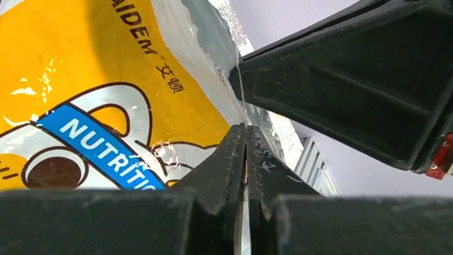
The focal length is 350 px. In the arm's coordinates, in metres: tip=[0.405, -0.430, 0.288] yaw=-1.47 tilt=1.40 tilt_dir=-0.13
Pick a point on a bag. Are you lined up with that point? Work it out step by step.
Bag: at (89, 67)
Spot straight below the gripper: (189, 143)
Gap right in the picture ≈ -0.050 m
Gap up in the picture ≈ 0.024 m
Picture right, in the arm's axes = (cos(yaw), sin(yaw)) = (cos(-1.47), sin(-1.47)) = (0.101, -0.995)
Picture up, in the arm's axes = (-sin(yaw), cos(yaw)) = (0.995, 0.101)
Move = gap right × picture right + gap up × picture up = -0.050 × (0.101, -0.995) + 0.024 × (0.995, 0.101) = (0.019, 0.052) m
Target = tip + move = (0.405, -0.430) + (0.019, 0.052) = (0.424, -0.378) m
Length of the move = √(0.019² + 0.052²) = 0.055 m
Lined up (within 0.02 m)? 0.055 ≥ 0.02, so no
